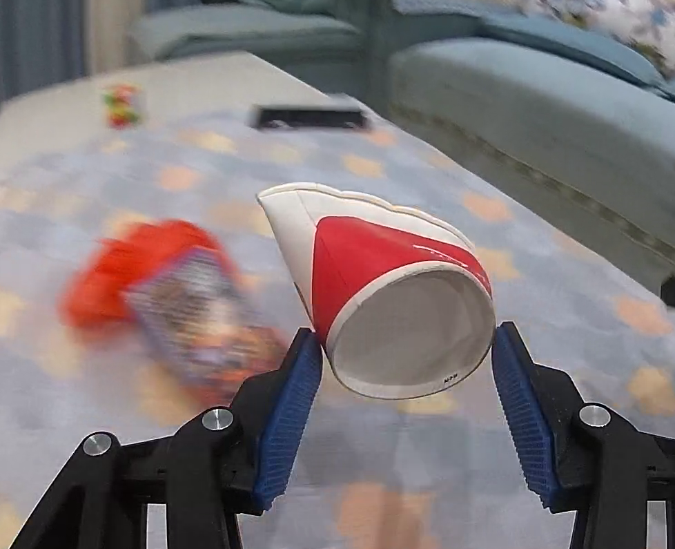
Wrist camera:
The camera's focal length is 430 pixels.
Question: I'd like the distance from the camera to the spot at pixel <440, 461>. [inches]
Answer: 8.0 in

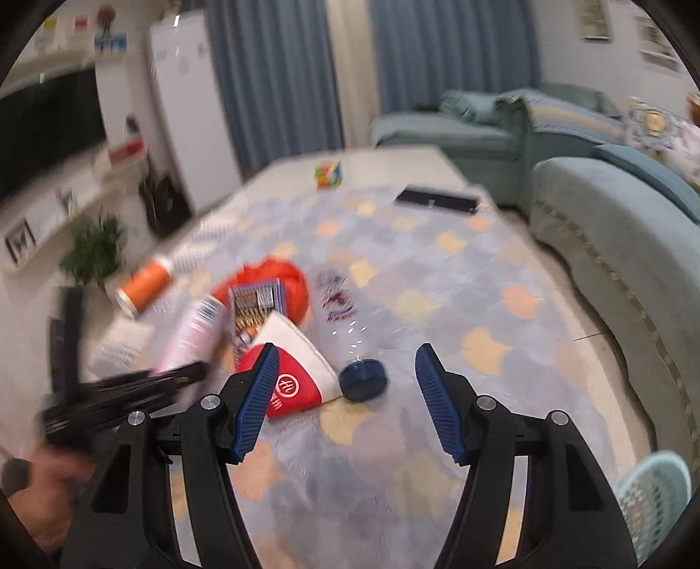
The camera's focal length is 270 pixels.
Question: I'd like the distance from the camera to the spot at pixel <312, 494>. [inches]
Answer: 6.2 in

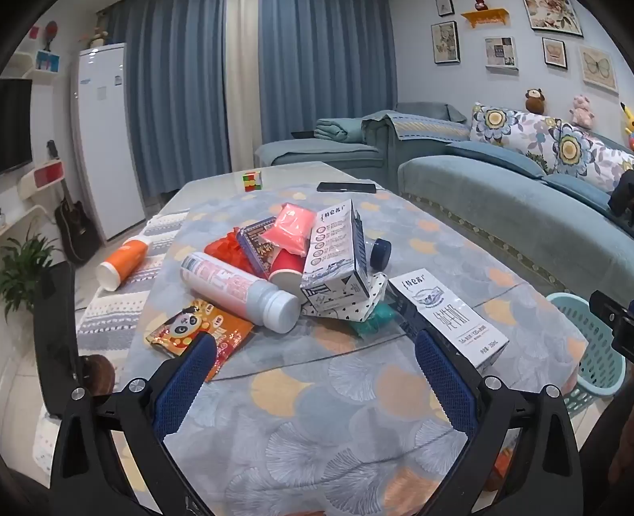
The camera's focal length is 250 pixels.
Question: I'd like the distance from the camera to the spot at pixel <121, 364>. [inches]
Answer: 7.4 in

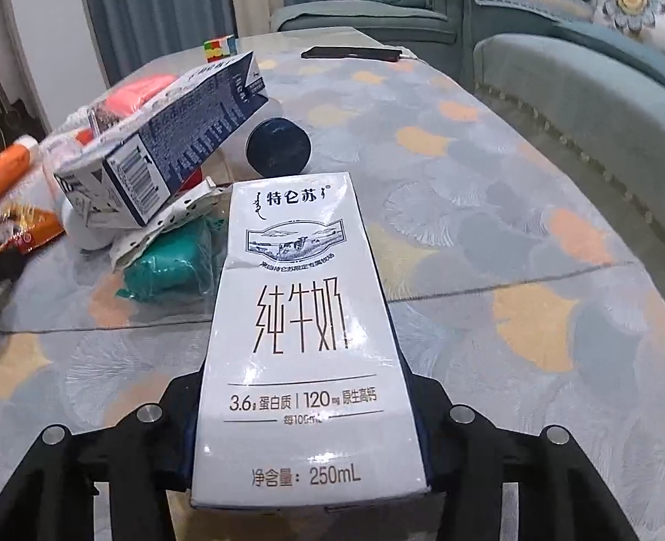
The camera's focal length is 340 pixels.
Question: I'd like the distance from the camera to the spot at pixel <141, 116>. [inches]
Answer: 5.3 in

